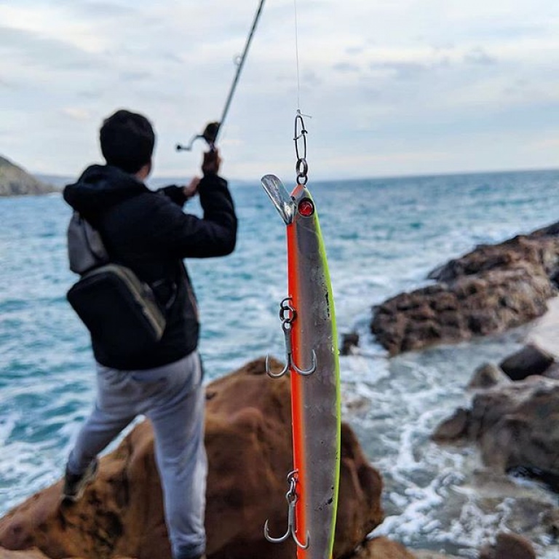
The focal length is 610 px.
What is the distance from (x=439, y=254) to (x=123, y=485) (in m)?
19.3

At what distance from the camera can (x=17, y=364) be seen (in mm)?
10102

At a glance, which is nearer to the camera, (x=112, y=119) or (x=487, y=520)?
(x=112, y=119)

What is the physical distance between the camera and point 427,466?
566 cm

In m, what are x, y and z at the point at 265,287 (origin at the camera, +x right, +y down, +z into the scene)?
(-0.40, 0.23, 16.86)

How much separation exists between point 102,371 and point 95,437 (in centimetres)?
42

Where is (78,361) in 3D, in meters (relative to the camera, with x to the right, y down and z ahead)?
(-3.43, 1.40, 10.32)

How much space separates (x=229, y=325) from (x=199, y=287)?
4896 mm

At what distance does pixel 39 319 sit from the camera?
13.4 metres

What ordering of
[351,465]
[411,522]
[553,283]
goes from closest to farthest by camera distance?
1. [351,465]
2. [411,522]
3. [553,283]

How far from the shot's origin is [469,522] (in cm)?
466

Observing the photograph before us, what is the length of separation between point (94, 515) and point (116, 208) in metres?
1.96

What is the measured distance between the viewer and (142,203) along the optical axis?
8.34ft

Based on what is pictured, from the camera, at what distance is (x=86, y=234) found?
8.59 feet

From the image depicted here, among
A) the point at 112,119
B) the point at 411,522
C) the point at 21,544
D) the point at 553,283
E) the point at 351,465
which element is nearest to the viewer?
the point at 112,119

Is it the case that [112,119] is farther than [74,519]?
No

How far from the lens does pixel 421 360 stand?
9195 mm

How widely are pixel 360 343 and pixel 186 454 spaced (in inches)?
296

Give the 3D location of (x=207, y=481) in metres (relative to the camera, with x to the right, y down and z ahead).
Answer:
(-0.45, 1.26, 3.79)

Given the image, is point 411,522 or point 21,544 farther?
point 411,522

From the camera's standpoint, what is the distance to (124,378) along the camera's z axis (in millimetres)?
2727

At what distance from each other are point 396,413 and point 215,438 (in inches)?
147

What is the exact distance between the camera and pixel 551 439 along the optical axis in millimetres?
5078
